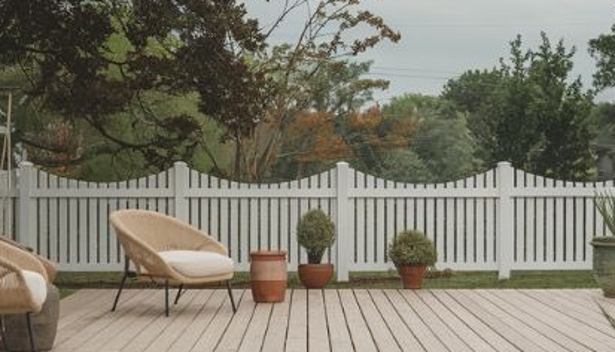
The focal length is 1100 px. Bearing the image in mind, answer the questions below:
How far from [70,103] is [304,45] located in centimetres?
775

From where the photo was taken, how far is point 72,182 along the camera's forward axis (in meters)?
12.2

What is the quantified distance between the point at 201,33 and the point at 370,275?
3.59 metres

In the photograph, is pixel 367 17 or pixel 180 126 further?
pixel 367 17

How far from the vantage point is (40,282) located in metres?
5.42

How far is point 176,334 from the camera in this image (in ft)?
21.2

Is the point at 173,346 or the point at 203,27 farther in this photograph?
the point at 203,27

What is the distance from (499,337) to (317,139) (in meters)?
15.0

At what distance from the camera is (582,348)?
5.82 m

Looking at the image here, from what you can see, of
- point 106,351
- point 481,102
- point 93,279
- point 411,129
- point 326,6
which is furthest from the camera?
point 481,102

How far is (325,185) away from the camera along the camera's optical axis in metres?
12.0

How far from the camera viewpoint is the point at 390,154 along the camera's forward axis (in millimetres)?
28921

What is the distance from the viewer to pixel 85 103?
1188 centimetres

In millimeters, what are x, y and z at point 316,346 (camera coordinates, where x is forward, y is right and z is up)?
(5897, 48, -913)

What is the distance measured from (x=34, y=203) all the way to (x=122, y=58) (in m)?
6.89

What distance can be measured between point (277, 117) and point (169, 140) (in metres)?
6.30

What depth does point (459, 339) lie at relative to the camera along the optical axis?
6.21 m

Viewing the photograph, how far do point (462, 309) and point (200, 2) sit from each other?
4.54 m

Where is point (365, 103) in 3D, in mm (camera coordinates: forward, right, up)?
(28945, 1526, 1897)

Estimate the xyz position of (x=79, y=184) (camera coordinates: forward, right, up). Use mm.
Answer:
(12208, -2523, -91)

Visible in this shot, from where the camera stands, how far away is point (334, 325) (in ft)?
22.7

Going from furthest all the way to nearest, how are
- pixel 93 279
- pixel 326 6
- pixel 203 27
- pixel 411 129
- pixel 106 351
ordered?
1. pixel 411 129
2. pixel 326 6
3. pixel 93 279
4. pixel 203 27
5. pixel 106 351

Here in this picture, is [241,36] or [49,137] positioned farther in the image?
[49,137]
